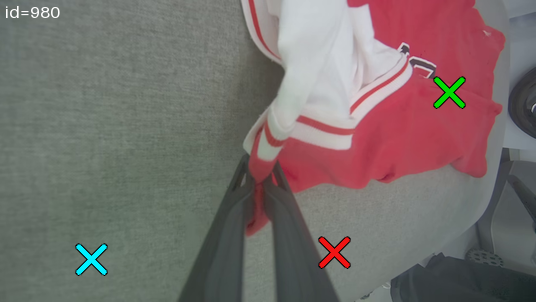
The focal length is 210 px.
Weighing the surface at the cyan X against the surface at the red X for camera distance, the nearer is the surface at the cyan X.
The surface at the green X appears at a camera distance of 211 millimetres.
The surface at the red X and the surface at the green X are 204 millimetres apart.
